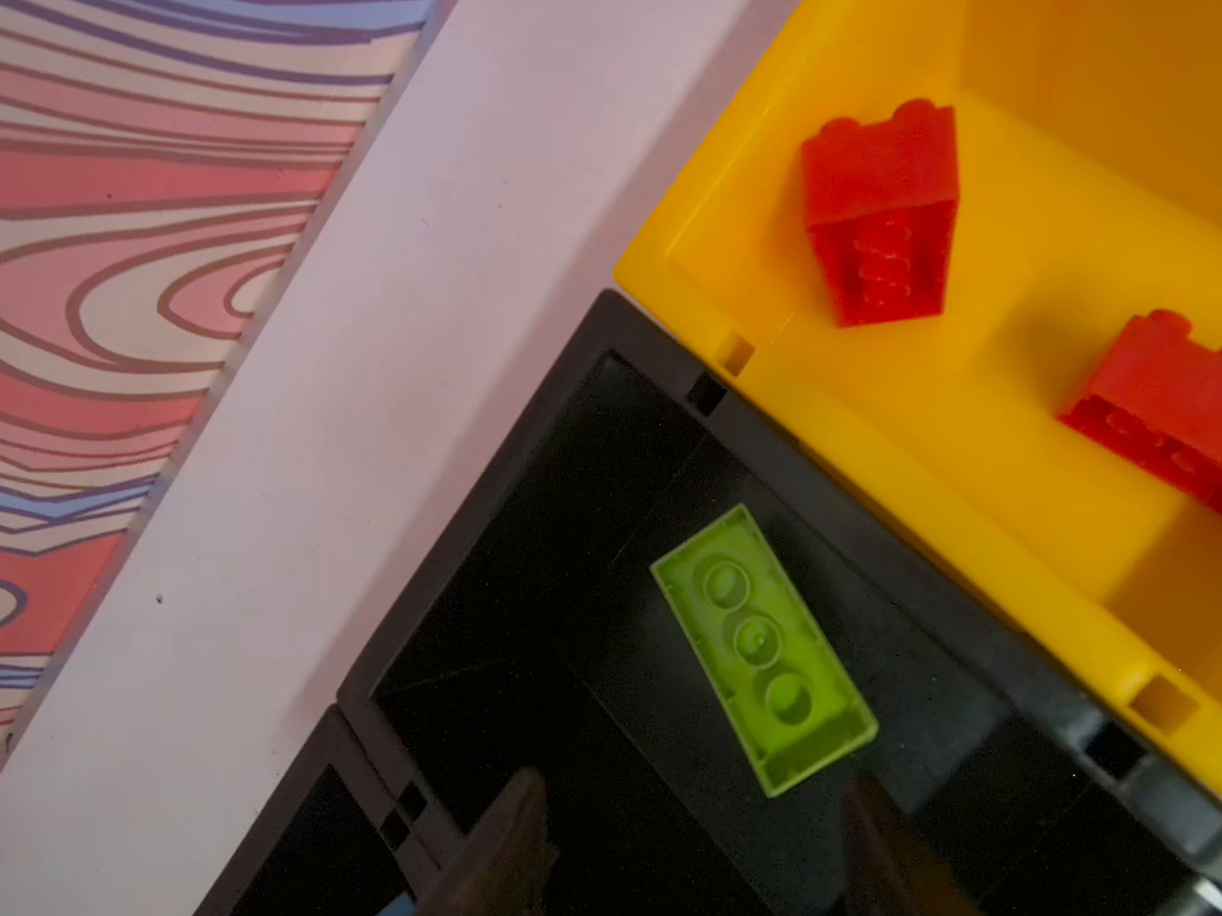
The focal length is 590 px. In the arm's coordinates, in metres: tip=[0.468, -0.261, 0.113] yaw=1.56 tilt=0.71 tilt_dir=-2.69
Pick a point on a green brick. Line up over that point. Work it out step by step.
Green brick: at (764, 645)
Where the gripper would land: (779, 719)
Gap right in the image: about -0.004 m
Gap up in the image: about 0.018 m
Image right, in the arm's axes = (cos(yaw), sin(yaw)) = (cos(1.56), sin(1.56)) = (0.011, 1.000)
Image up, in the arm's axes = (-sin(yaw), cos(yaw)) = (-1.000, 0.011)
Move = gap right * image right + gap up * image up = -0.004 * (0.011, 1.000) + 0.018 * (-1.000, 0.011) = (-0.018, -0.004) m
New position = tip + move = (0.468, -0.261) + (-0.018, -0.004) = (0.450, -0.265) m
Length of the move = sqrt((-0.018)^2 + (-0.004)^2) = 0.018 m
Lined up before the move (within 0.02 m)? 0.018 < 0.02, so yes
